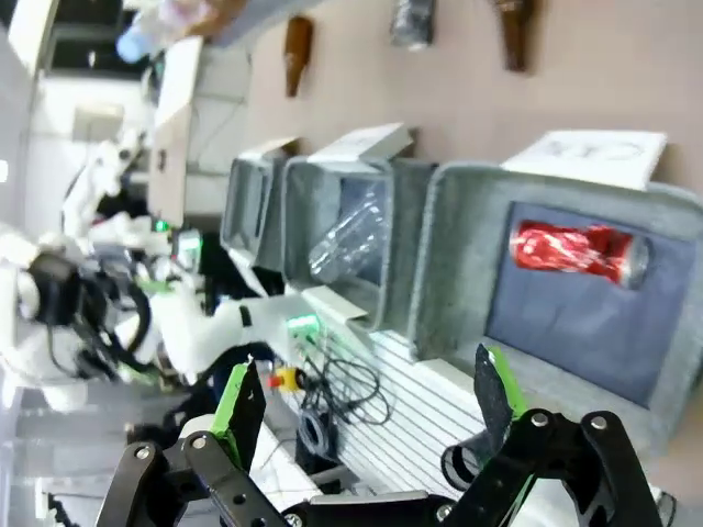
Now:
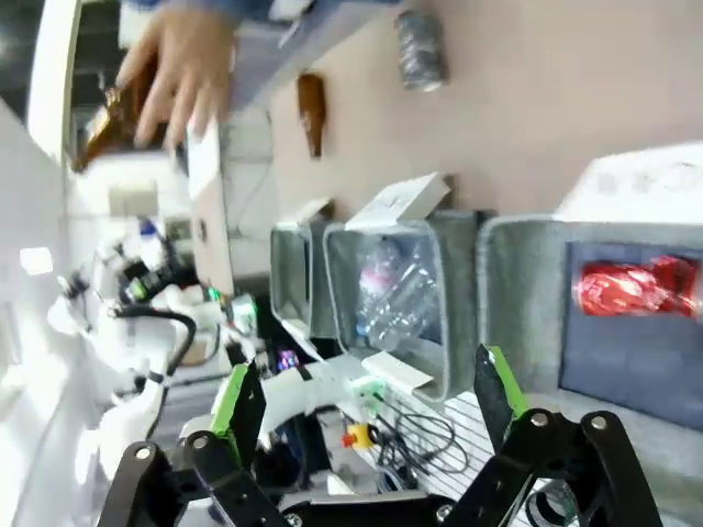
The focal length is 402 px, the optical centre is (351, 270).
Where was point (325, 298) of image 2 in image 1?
[276, 229]
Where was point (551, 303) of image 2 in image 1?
[489, 254]
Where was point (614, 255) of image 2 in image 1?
[552, 218]
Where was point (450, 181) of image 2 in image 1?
[415, 134]
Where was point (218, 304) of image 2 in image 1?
[164, 235]
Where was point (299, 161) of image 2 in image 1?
[274, 98]
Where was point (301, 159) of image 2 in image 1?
[277, 97]
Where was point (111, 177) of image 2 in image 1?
[80, 98]
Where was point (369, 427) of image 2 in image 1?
[298, 371]
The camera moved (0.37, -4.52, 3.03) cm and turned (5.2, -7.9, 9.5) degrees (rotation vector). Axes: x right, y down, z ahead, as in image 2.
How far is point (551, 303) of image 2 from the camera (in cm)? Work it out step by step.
In image 1: (489, 254)
Lens distortion: too large to triangulate
Estimated depth ≈ 38.4 cm
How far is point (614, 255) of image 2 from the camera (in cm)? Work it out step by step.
In image 1: (552, 218)
Lens distortion: too large to triangulate
Estimated depth ≈ 32.5 cm
